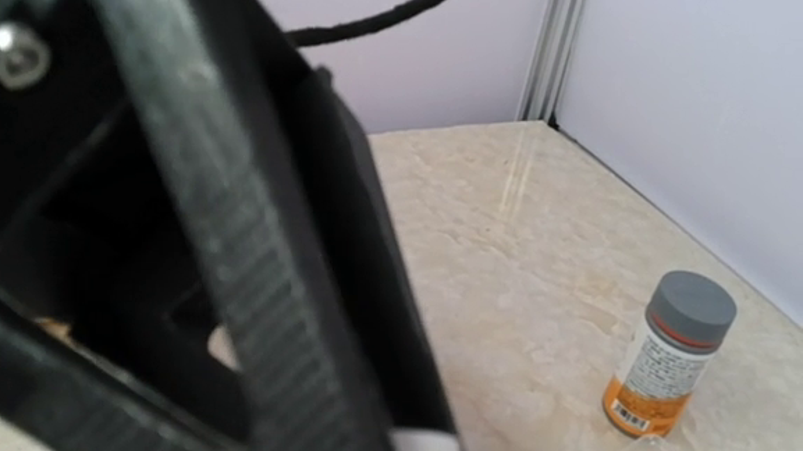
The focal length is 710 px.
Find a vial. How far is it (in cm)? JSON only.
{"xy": [689, 312], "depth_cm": 39.3}
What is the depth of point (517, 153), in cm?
76.8
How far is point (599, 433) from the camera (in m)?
0.460
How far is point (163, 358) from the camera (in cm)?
12.0
